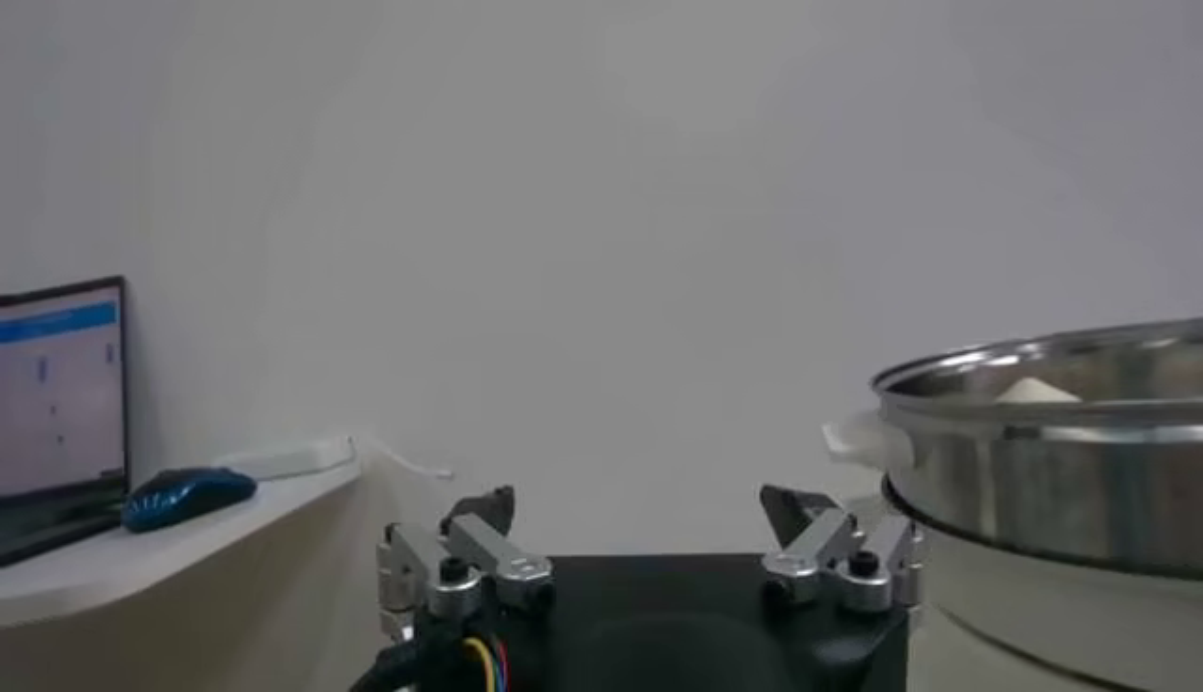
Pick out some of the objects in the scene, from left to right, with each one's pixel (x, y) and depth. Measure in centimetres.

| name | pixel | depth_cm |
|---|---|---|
| black laptop | [64, 431] | 66.0 |
| blue computer mouse | [170, 497] | 46.1 |
| white power adapter | [331, 452] | 62.6 |
| metal steamer pot | [1085, 448] | 26.5 |

